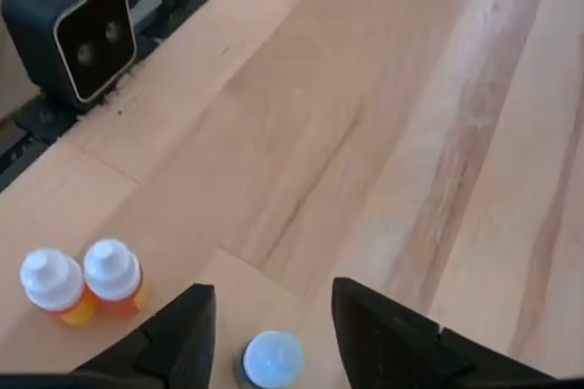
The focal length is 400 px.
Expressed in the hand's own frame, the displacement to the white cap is 0.0 centimetres left, 2.4 centimetres down and 0.1 centimetres forward.
